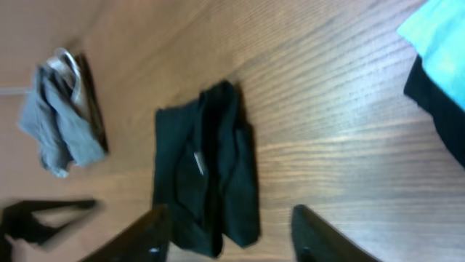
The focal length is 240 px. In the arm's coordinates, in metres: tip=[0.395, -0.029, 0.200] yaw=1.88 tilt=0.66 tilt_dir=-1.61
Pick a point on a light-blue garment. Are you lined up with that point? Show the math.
Light-blue garment: pixel (431, 29)
Going straight down, the gripper lands at: (343, 129)
Error right in the picture ≈ 0.061 m
Error up in the picture ≈ 0.095 m
Picture right, in the arm's axes = (cos(yaw), sin(yaw)) = (cos(1.88), sin(1.88)) = (-0.304, 0.953)
Picture up, in the arm's axes = (-sin(yaw), cos(yaw)) = (-0.953, -0.304)
Move = error right × picture right + error up × picture up = 0.061 × (-0.304, 0.953) + 0.095 × (-0.953, -0.304) = (-0.109, 0.029) m
Target = tip + move = (0.395, -0.029) + (-0.109, 0.029) = (0.286, 0.000) m
Distance to move = √((-0.109)² + 0.029²) = 0.113 m
Lined up (within 0.02 m)? 0.113 ≥ 0.02, so no
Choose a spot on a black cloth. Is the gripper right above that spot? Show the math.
Black cloth: pixel (202, 128)
Going straight down, the gripper lands at: (343, 129)
Error right in the picture ≈ -0.162 m
Error up in the picture ≈ -0.012 m
Picture right, in the arm's axes = (cos(yaw), sin(yaw)) = (cos(1.88), sin(1.88)) = (-0.304, 0.953)
Picture up, in the arm's axes = (-sin(yaw), cos(yaw)) = (-0.953, -0.304)
Move = error right × picture right + error up × picture up = -0.162 × (-0.304, 0.953) + (-0.012) × (-0.953, -0.304) = (0.061, -0.151) m
Target = tip + move = (0.395, -0.029) + (0.061, -0.151) = (0.456, -0.180) m
Distance to move = √(0.061² + (-0.151)²) = 0.163 m
Lined up (within 0.02 m)? 0.163 ≥ 0.02, so no
